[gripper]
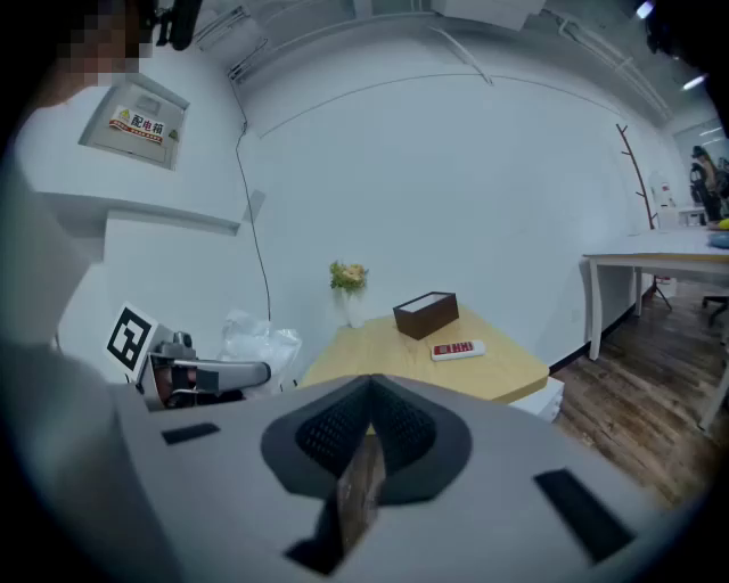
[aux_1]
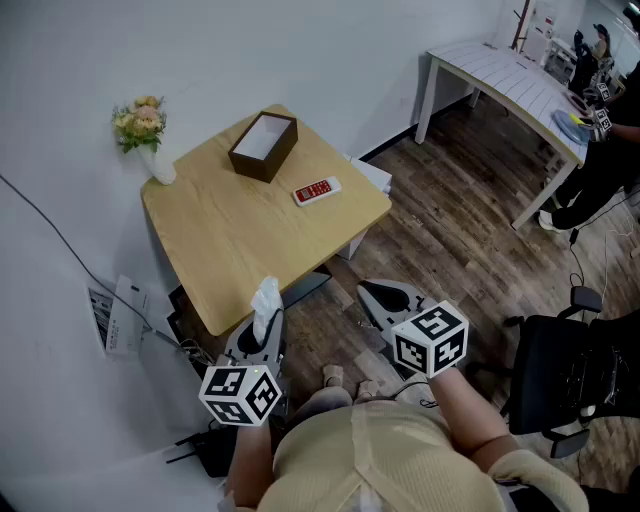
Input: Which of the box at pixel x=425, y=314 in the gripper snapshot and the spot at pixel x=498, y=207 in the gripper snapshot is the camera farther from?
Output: The spot at pixel x=498, y=207 in the gripper snapshot
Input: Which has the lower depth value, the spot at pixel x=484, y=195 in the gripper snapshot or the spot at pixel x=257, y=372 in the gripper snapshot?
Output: The spot at pixel x=257, y=372 in the gripper snapshot
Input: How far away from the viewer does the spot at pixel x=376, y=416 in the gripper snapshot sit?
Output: 0.094 metres
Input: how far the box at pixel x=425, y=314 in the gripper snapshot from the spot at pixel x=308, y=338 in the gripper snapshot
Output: 0.696 metres
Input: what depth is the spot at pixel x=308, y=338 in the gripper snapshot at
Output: 0.939 metres
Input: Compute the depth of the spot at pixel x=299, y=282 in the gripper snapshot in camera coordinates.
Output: 0.911 metres
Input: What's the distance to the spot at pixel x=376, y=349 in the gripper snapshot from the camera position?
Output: 0.557 metres
